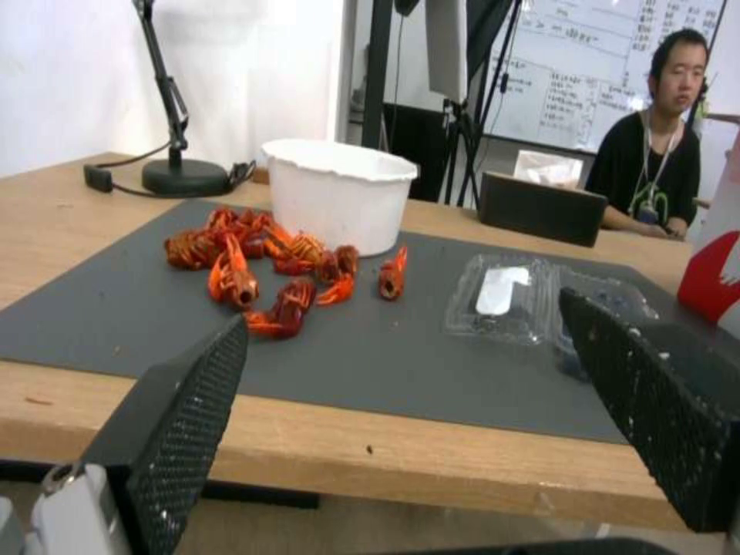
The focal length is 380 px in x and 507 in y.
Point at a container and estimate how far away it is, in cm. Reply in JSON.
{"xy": [340, 193], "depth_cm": 46.7}
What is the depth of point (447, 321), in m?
0.390
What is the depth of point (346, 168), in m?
0.653
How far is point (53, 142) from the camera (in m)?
0.798
